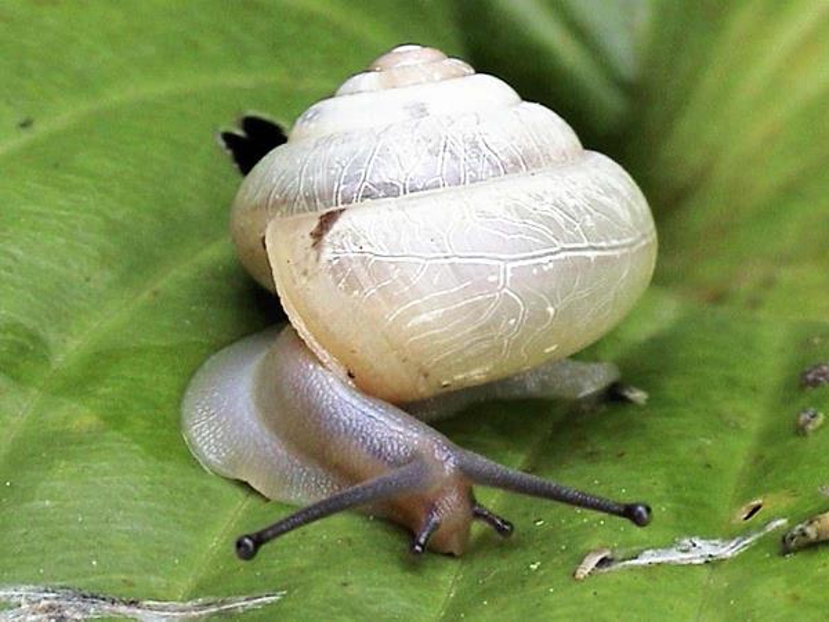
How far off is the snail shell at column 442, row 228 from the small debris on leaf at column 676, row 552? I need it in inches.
0.7 inches
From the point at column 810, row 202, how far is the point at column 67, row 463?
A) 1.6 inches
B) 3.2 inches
A) 1.6 inches
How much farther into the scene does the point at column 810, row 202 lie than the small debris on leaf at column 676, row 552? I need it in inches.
0.9 inches
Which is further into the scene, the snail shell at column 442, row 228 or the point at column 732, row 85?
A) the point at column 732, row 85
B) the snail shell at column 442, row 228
A) the point at column 732, row 85
